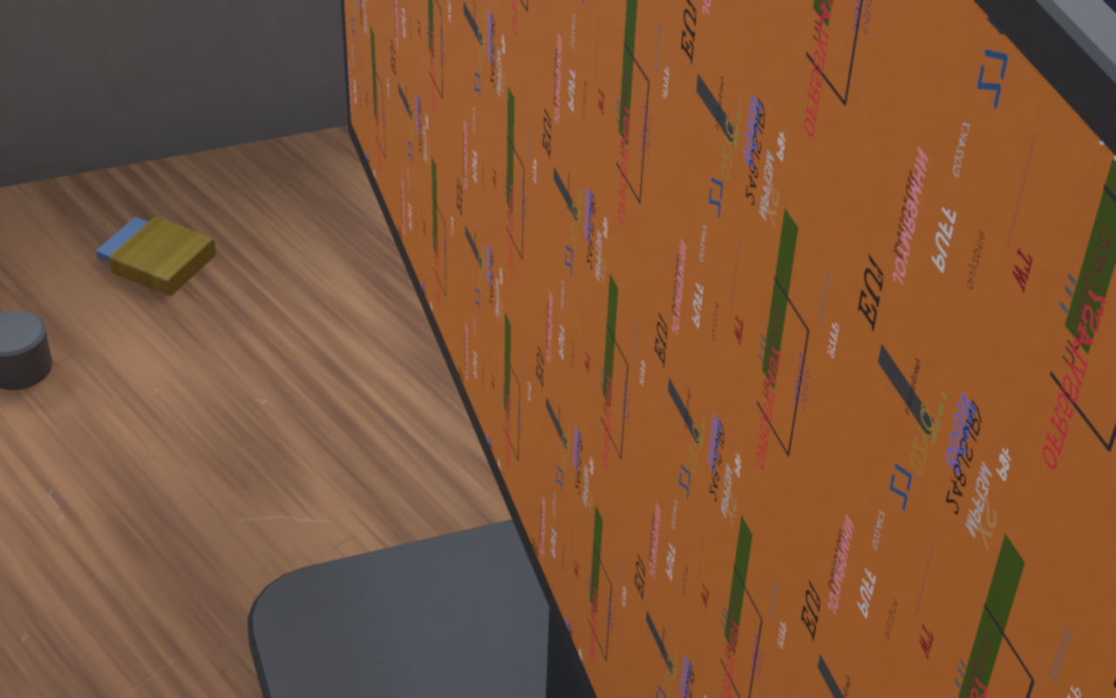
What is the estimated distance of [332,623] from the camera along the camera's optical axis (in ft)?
2.133

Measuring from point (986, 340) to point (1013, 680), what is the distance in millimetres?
52

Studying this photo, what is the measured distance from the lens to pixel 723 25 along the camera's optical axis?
0.328 metres

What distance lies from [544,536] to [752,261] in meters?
0.218

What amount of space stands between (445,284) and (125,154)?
0.306 m

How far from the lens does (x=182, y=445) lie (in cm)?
72.6

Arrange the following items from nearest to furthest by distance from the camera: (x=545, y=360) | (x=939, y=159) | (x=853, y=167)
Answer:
1. (x=939, y=159)
2. (x=853, y=167)
3. (x=545, y=360)

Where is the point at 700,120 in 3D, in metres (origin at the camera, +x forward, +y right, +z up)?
(0.349, 0.027, 0.043)

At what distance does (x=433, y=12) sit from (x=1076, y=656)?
34.0 cm

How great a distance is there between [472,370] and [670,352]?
0.202 m

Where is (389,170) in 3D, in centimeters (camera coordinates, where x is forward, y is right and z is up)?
(65.8, -6.0, 6.3)

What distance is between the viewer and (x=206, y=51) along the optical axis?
83.2 centimetres

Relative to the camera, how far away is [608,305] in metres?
0.431

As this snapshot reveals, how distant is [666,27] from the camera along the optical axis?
1.169ft

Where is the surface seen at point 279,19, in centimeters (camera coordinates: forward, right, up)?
(83.4, -12.5, 14.8)

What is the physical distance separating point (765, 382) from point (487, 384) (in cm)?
23.6

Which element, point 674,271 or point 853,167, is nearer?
point 853,167

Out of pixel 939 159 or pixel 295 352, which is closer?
pixel 939 159

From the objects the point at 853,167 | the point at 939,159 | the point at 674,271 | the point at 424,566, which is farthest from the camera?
the point at 424,566

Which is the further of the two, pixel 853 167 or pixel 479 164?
pixel 479 164

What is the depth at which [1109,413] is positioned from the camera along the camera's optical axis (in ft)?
0.758

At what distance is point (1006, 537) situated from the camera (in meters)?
0.264

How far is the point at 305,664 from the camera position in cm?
63.7
